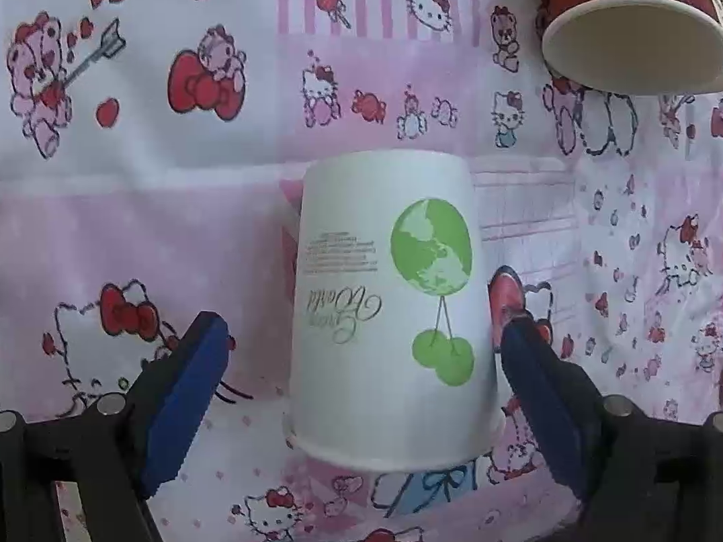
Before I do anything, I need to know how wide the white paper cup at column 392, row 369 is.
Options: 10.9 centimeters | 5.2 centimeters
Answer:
5.2 centimeters
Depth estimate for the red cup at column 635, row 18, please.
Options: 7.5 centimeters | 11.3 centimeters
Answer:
11.3 centimeters
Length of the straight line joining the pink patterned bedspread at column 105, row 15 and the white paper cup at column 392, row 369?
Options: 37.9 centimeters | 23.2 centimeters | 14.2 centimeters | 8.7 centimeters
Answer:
14.2 centimeters
